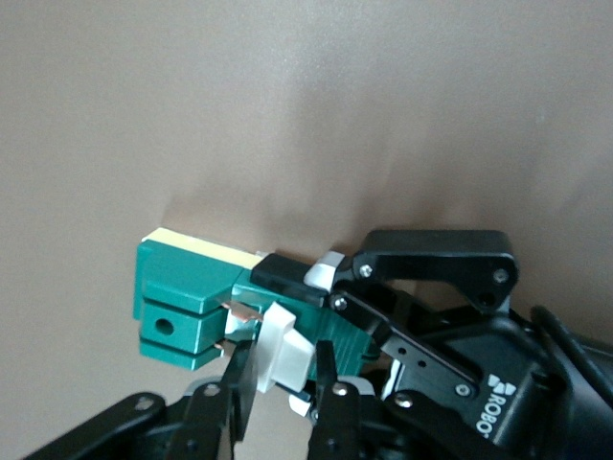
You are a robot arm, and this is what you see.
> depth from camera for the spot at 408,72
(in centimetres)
15.3
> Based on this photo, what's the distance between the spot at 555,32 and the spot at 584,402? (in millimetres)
134
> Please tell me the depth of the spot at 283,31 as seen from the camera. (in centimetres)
15.5
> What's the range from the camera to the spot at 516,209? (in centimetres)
16.4
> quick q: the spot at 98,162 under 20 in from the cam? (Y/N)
Y.
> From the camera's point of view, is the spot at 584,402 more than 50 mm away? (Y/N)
Y.
